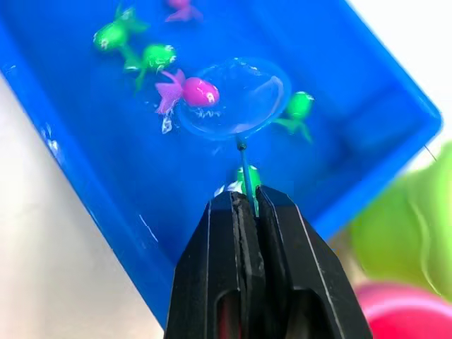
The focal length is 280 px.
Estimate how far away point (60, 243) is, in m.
0.164
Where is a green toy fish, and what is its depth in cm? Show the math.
Position in the image: (157, 56)
Endpoints: (143, 54), (157, 71)
Span in pixels = sqrt((157 - 143)**2 + (71 - 54)**2) = 22 px
Physical span ~ 1.4 cm
Distance from the camera = focal length * physical span / span in pixels = 280 * 1.4 / 22 = 17.8 cm
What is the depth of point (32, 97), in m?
0.119
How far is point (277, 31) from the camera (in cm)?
21.2
